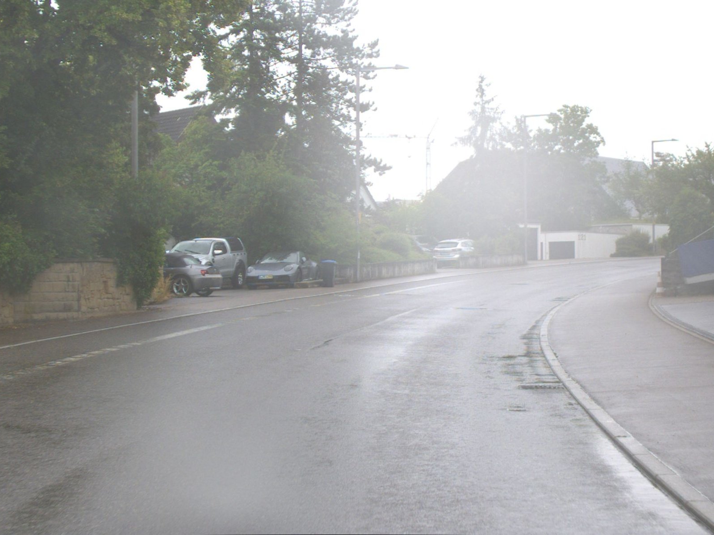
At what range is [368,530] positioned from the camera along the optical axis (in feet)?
26.8

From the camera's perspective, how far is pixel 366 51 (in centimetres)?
6310

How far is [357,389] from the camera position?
52.2 ft

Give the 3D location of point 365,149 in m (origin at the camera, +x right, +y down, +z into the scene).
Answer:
(0.43, -6.01, 78.27)

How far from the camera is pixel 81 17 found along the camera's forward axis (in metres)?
26.0

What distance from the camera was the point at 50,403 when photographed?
1427 cm

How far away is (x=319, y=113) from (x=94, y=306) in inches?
1410

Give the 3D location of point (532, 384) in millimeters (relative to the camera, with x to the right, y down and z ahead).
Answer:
(1958, 1302, 17141)

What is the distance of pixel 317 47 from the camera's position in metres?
63.8

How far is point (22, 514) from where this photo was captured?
848 cm

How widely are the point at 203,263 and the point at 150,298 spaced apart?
36.7 feet

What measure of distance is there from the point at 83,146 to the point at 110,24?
351 centimetres

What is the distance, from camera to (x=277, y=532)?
8.15m

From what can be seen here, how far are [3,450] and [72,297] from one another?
17.2 m

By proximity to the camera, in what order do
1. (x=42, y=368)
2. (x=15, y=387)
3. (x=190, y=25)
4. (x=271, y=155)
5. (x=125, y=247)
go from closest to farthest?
(x=15, y=387), (x=42, y=368), (x=190, y=25), (x=125, y=247), (x=271, y=155)

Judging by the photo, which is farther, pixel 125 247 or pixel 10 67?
pixel 125 247

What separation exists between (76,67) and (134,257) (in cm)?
415

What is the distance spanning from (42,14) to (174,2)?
9.13ft

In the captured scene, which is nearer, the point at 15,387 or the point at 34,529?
the point at 34,529

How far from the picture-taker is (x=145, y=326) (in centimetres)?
2770

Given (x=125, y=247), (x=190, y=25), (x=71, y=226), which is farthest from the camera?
(x=125, y=247)

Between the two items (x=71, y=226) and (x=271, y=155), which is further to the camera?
(x=271, y=155)

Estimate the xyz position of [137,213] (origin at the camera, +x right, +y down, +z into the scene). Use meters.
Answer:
(-4.45, -1.10, 30.94)
